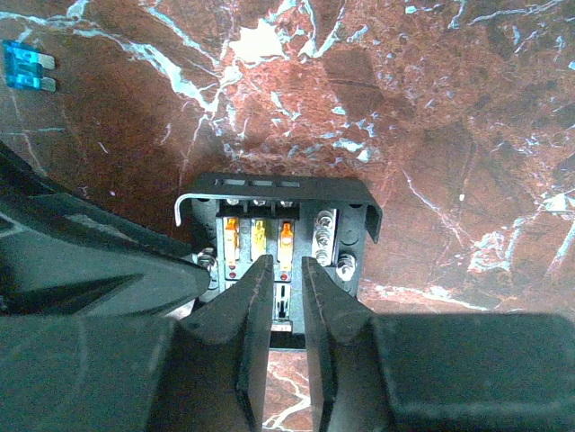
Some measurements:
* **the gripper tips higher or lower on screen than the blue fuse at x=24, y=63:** lower
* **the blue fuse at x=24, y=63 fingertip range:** 14 cm
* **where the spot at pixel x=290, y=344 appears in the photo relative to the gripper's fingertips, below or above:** below
